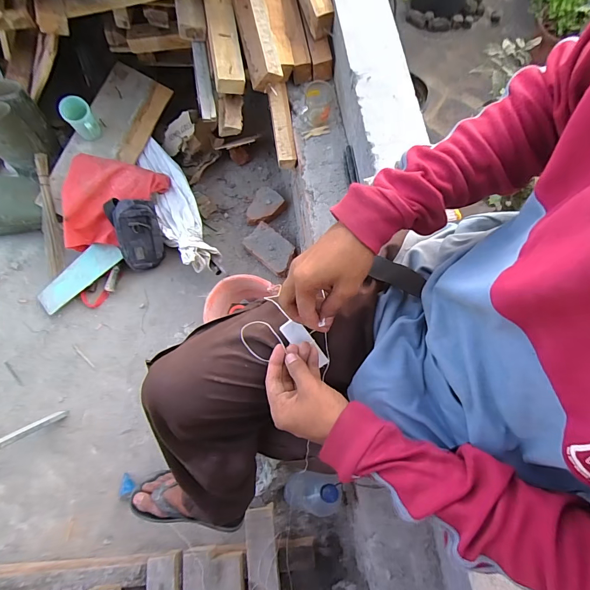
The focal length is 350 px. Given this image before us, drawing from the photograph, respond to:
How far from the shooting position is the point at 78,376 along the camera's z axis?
3.680ft

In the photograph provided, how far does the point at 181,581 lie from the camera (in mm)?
843

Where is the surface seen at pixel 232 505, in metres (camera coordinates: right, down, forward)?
(-0.111, 0.378, 0.622)

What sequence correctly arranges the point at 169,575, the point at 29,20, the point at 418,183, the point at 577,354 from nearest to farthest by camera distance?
1. the point at 577,354
2. the point at 418,183
3. the point at 169,575
4. the point at 29,20

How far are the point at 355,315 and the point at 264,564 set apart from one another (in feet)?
2.527

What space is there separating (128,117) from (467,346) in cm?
137.3

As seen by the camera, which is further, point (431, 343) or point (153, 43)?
point (153, 43)

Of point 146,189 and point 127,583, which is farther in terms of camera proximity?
point 146,189

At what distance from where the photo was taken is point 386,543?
60.7 cm

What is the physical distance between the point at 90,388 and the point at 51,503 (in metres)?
0.335

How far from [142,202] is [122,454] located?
76.3cm

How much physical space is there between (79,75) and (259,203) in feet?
3.289

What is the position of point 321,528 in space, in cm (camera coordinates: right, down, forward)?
(6.9, 62.0, 92.2)

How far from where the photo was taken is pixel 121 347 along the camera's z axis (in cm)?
113.5

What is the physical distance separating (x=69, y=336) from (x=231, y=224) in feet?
2.171

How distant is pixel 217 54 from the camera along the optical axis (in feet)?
2.781

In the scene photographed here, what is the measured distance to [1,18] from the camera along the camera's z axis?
2.964 ft

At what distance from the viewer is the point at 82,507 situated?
3.325ft

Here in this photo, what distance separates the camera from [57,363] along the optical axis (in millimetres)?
1140

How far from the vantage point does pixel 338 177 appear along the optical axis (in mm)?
864

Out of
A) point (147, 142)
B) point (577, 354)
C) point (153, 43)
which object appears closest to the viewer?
point (577, 354)

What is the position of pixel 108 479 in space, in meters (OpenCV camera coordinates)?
(-0.550, 0.544, 1.024)

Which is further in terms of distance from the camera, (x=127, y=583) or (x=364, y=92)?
(x=127, y=583)
